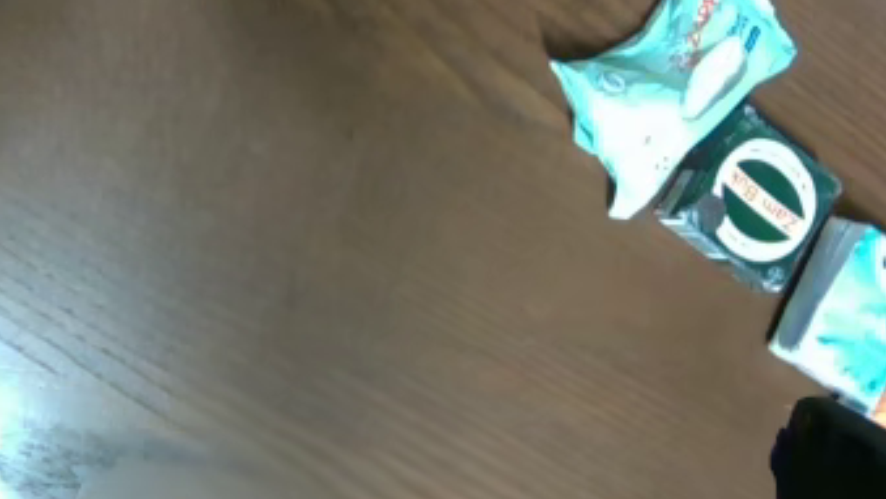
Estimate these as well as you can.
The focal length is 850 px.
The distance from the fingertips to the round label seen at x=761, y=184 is 341 mm.
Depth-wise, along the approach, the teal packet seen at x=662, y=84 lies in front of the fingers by 269 mm.
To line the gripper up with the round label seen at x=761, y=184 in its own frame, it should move 182 mm to the right and 110 mm down.
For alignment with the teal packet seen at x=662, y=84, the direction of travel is right.
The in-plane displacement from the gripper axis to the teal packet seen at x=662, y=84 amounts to 130 mm to the right and 63 mm down.
